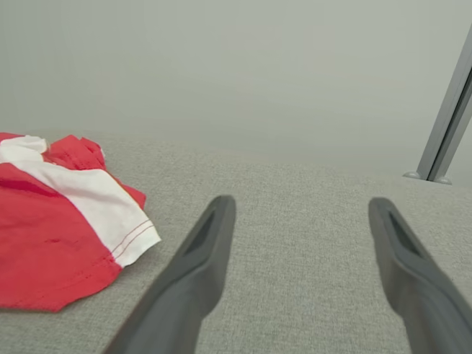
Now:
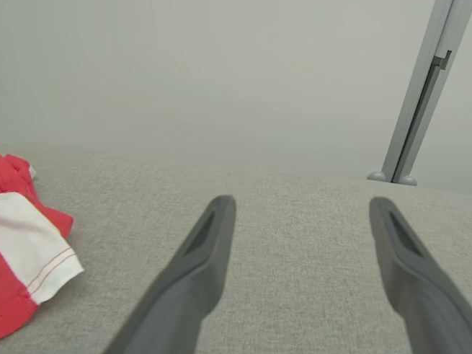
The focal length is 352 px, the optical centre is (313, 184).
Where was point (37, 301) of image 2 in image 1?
[121, 264]
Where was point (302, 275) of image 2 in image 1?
[351, 258]
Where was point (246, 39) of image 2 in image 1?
[290, 38]
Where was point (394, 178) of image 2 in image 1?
[430, 176]
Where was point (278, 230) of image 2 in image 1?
[326, 217]
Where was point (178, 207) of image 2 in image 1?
[234, 192]
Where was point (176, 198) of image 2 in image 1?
[231, 184]
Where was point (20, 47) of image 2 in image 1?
[81, 42]
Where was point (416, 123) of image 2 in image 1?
[454, 124]
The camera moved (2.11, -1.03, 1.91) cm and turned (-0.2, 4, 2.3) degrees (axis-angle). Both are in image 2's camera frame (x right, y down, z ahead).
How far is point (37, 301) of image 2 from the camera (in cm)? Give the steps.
In image 1: (121, 264)
Lens distortion: too large to triangulate
Estimated depth ~ 19.8 cm
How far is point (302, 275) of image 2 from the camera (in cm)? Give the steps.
In image 1: (351, 258)
Lens distortion: small
Without the rotation = (351, 258) rotated by (0.2, -4, -2.3) degrees = (329, 255)
Disparity in x = 329 - 302 = 27 px
Pixels from centre = 329 - 313 = 16 px
Depth = (focal length * move right - pixels from centre * move ahead) / disparity = (352 * 2.11 - 16 * 1.91) / 27 = (742.72 - 30.56) / 27 = 712.16 / 27 = 26.4 cm
